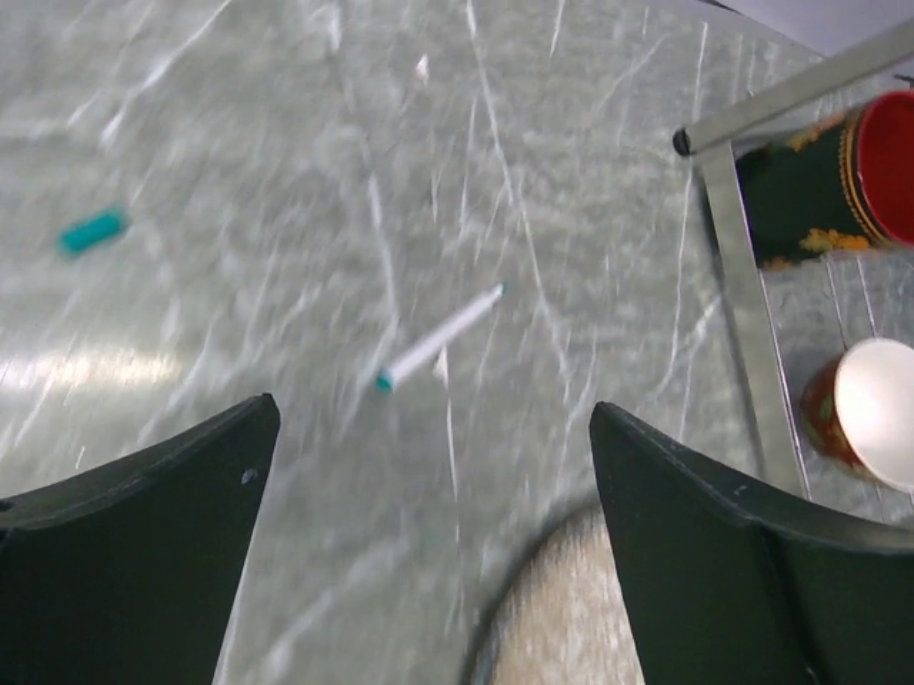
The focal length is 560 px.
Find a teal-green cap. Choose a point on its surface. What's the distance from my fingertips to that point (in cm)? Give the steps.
Where the fingertips would meet: pixel (432, 412), depth ≈ 14.9 cm
Teal-green cap: pixel (92, 230), depth ≈ 27.8 cm
Forward = object depth - fingertip depth = 27.8 - 14.9 = 12.9 cm
Right of the fingertips ≈ -17.6 cm
Down from the fingertips ≈ -7.6 cm
Total distance = sqrt(forward^2 + right^2 + down^2) = sqrt(12.9^2 + (-17.6)^2 + (-7.6)^2) = 23.1 cm
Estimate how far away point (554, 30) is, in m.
0.414
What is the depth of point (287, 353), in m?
0.317
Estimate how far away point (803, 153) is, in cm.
37.6
